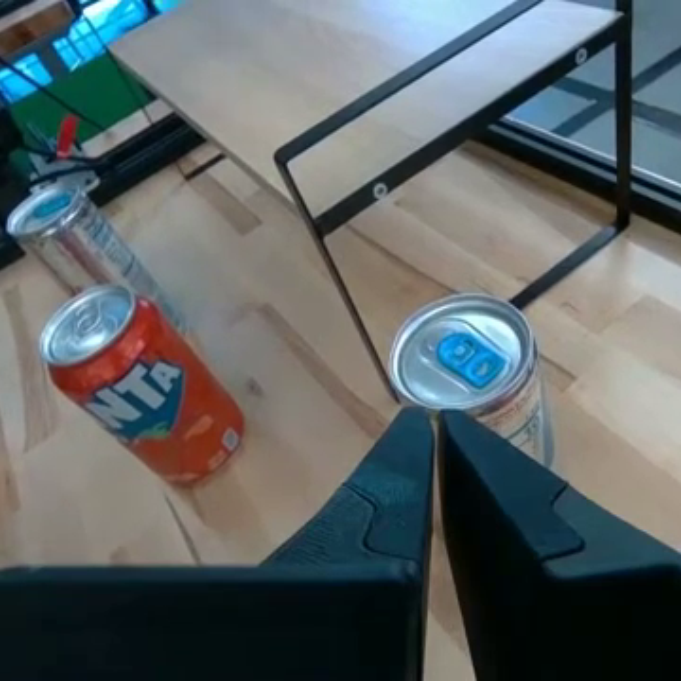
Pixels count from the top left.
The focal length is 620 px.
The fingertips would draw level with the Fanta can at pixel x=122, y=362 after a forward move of 7.3in.
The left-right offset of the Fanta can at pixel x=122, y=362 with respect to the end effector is 5.6in left.
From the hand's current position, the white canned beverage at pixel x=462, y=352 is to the right.
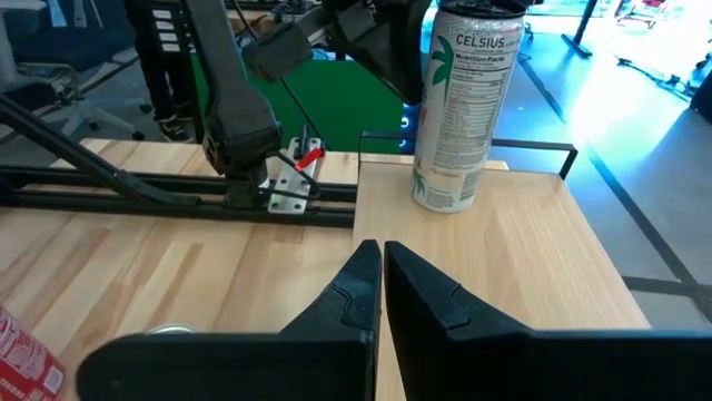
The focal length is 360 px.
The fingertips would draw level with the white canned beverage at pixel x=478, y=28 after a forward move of 5.7in.
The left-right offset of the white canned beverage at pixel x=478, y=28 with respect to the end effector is 2.5in right.
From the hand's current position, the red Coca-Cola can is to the left.
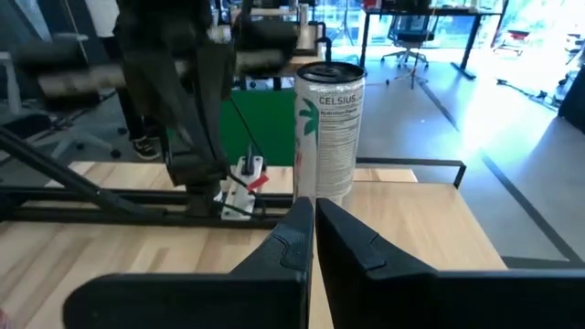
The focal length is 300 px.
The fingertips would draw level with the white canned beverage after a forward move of 5.7in.
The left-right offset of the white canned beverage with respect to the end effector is 0.8in right.
